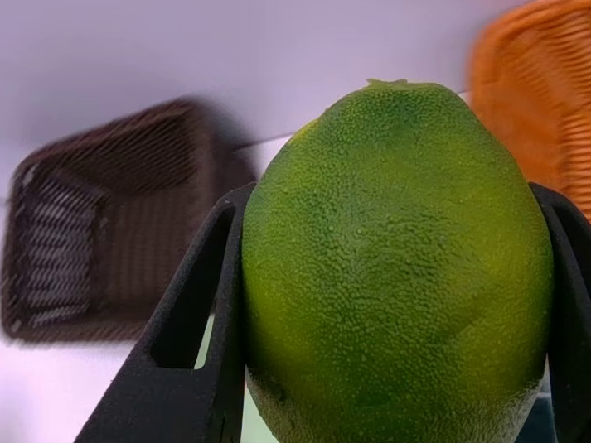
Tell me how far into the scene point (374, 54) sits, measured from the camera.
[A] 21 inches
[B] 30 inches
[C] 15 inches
C
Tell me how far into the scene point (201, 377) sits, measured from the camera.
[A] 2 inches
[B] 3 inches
B
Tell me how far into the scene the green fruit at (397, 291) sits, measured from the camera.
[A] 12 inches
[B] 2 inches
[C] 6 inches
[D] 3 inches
D
